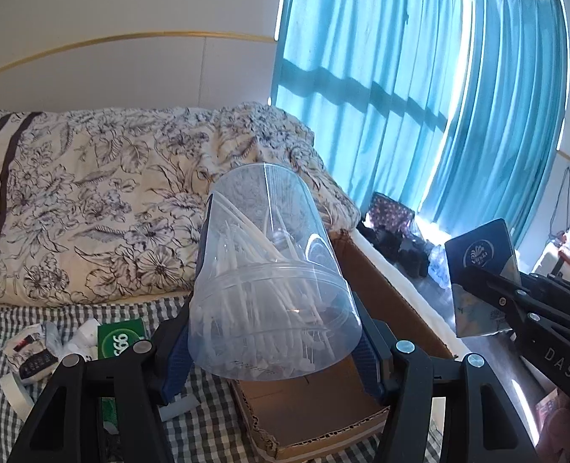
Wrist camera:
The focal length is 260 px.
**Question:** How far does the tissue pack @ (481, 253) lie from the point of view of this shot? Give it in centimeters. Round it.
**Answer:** About 14 centimeters

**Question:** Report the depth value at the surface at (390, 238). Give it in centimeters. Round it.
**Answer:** About 169 centimeters

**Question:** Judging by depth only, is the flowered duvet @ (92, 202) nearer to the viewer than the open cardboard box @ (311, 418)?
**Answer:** Nope

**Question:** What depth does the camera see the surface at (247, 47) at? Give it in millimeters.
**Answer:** About 946 millimeters

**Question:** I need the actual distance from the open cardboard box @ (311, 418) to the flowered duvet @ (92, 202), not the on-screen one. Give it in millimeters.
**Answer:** About 612 millimeters

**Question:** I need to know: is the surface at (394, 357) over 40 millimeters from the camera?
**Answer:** Yep

